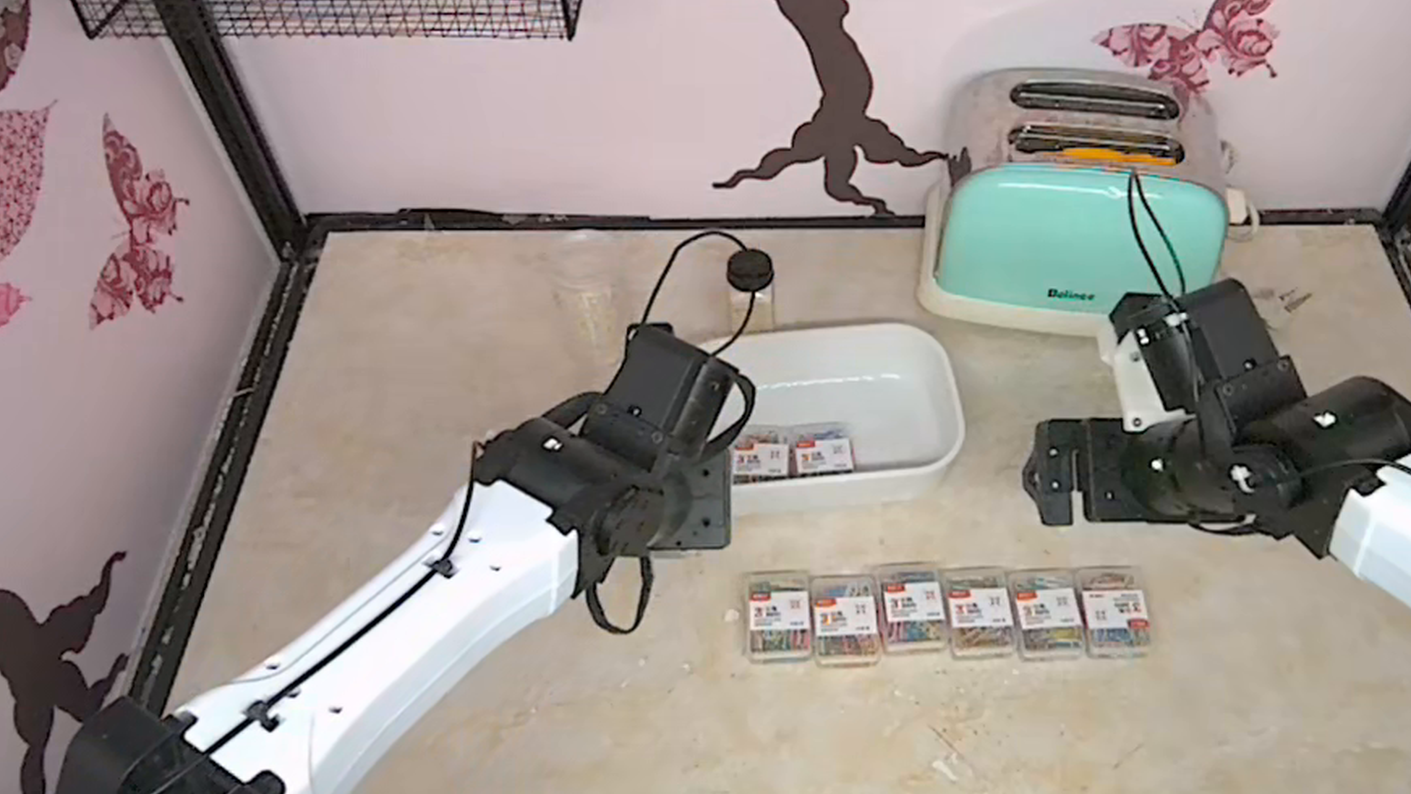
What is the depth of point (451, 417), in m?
1.08
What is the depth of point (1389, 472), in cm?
54.2
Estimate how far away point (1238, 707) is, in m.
0.91
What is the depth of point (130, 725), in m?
0.44
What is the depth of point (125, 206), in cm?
99.1
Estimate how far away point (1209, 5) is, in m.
1.10
